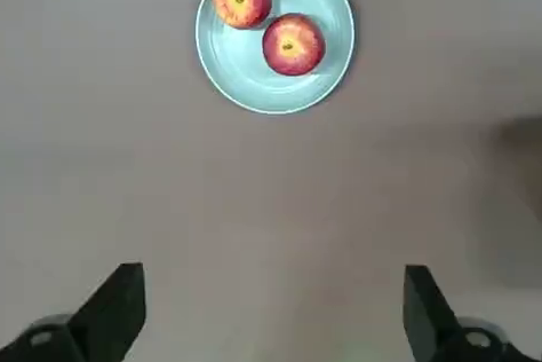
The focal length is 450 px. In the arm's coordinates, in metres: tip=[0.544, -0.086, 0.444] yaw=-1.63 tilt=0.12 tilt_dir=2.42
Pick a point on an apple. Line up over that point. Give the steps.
Apple: pixel (294, 47)
Going straight down, the gripper lands at: (322, 95)
Gap right in the image ≈ -0.032 m
Gap up in the image ≈ 0.062 m
Image right, in the arm's axes = (cos(yaw), sin(yaw)) = (cos(-1.63), sin(-1.63)) = (-0.059, -0.998)
Image up, in the arm's axes = (-sin(yaw), cos(yaw)) = (0.998, -0.059)
Move = gap right × image right + gap up × image up = -0.032 × (-0.059, -0.998) + 0.062 × (0.998, -0.059) = (0.064, 0.028) m
New position = tip + move = (0.544, -0.086) + (0.064, 0.028) = (0.608, -0.058) m
Length of the move = √(0.064² + 0.028²) = 0.070 m
Lined up already (within 0.02 m)? 0.070 ≥ 0.02, so no
